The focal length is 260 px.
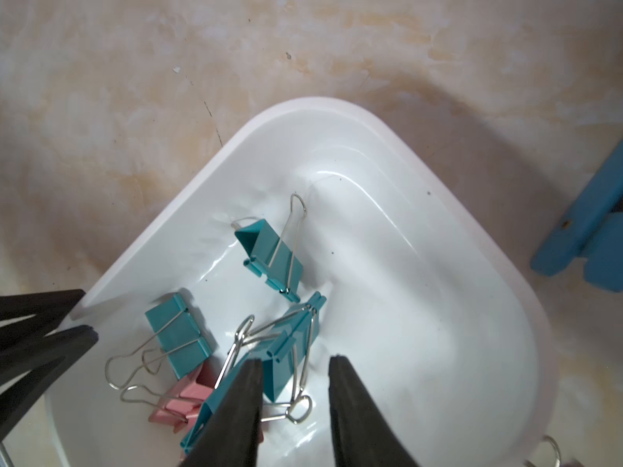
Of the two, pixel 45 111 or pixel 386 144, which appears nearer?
pixel 386 144

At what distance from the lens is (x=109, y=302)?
155 mm

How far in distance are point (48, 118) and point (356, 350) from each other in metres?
0.360

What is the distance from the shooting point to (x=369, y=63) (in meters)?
0.179

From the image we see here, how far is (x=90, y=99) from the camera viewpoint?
9.30 inches

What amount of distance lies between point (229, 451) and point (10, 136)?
0.401 m

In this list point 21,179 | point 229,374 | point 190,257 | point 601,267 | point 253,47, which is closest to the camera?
point 601,267

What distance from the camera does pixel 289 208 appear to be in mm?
184

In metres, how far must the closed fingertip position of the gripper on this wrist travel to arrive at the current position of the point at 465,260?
0.086

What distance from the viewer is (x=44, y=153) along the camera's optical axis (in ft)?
0.814

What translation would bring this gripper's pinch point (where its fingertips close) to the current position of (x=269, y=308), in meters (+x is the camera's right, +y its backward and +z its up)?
(-0.023, -0.090, 0.000)

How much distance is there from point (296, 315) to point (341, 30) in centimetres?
18.2

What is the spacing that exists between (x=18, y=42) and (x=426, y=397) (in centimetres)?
50.0

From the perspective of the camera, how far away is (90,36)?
239mm

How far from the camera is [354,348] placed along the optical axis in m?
0.171

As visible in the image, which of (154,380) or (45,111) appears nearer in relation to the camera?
(154,380)

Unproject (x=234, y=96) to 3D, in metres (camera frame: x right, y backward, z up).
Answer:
(-0.061, -0.201, 0.101)

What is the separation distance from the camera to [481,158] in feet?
0.534

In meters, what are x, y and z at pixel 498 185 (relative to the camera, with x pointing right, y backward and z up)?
(0.108, -0.160, 0.026)

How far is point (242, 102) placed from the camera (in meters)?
0.199

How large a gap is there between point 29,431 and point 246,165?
0.345 m

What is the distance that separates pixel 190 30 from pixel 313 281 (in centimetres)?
22.1

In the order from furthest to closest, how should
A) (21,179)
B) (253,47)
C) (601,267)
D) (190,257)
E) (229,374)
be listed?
(21,179) > (253,47) > (190,257) > (229,374) > (601,267)

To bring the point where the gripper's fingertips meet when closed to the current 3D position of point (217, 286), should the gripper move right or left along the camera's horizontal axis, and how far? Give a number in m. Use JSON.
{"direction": "left", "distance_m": 0.066}

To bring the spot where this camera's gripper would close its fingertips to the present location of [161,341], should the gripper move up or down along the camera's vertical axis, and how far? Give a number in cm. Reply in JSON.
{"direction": "down", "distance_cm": 2.2}

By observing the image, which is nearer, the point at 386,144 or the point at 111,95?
the point at 386,144

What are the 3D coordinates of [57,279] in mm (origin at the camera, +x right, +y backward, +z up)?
(-249, -237, -42)
